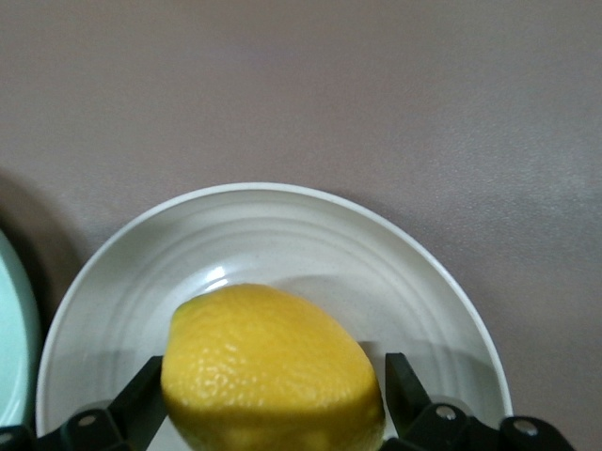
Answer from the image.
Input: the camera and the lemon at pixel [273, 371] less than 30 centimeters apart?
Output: yep
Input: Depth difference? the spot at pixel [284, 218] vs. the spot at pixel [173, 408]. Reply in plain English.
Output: Around 3.9 centimeters, I think.
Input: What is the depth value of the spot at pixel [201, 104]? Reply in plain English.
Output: About 18.2 centimeters from the camera.
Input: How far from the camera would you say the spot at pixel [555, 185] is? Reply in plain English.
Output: I'd estimate 15.8 centimeters.
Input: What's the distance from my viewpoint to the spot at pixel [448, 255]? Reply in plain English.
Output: Around 16.4 centimeters.
